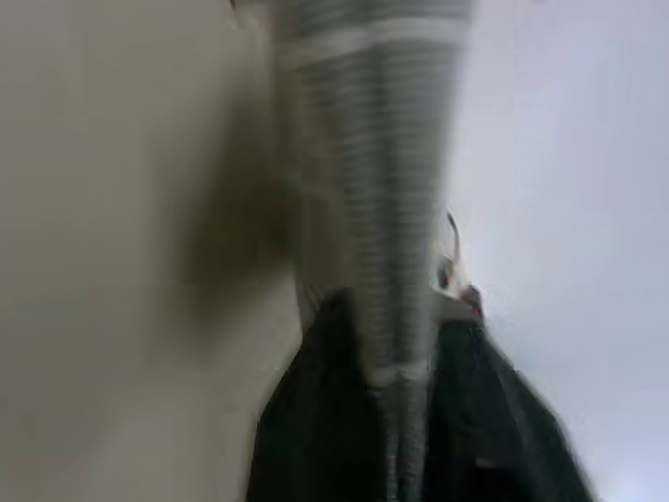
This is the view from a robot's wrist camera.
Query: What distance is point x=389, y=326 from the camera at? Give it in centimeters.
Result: 6.2 cm
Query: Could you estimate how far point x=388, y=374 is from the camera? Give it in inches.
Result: 2.5 in
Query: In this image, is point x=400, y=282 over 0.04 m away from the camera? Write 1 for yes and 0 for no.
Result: 1
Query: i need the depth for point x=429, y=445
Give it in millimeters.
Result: 61 mm
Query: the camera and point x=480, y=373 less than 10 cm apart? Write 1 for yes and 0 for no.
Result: 1
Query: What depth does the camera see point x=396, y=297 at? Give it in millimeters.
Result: 62 mm
